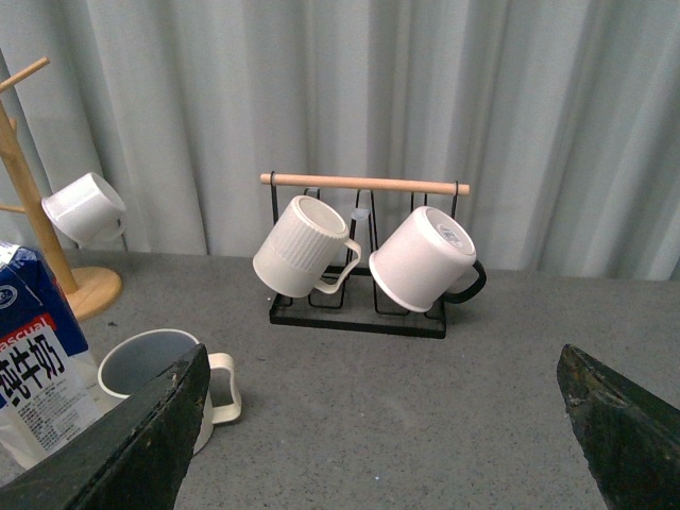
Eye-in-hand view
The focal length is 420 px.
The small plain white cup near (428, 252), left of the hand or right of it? Right, as far as I can tell.
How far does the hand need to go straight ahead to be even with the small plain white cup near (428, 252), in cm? 30.9 cm along the approach axis.
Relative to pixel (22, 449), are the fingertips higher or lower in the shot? In the shot, the fingertips appear higher than pixel (22, 449).
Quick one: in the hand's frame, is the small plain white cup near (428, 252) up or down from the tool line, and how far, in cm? It's 14.3 cm down in the gripper's frame.
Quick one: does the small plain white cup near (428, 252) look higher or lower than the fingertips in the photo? The small plain white cup near (428, 252) is higher in the photo.
